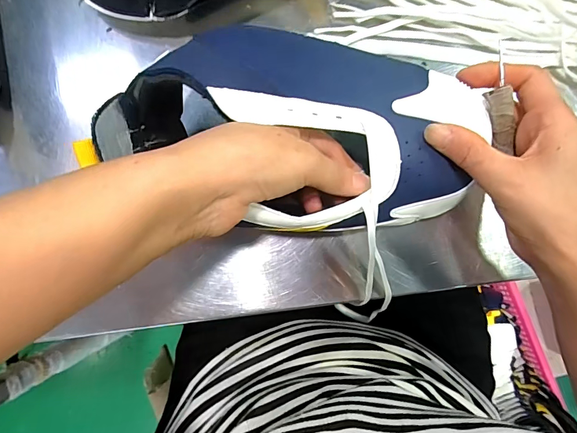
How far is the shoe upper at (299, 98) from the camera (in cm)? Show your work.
Edge pixels: (107, 100), (466, 195)
Actual size ≈ 23.6 cm
Apparent size = √((466 − 107)² + (195 − 100)²) = 371 px
Focal length ≈ 370 px
Depth = focal length × actual size ÷ apparent size = 370 × 23.6 ÷ 371 = 23.5 cm
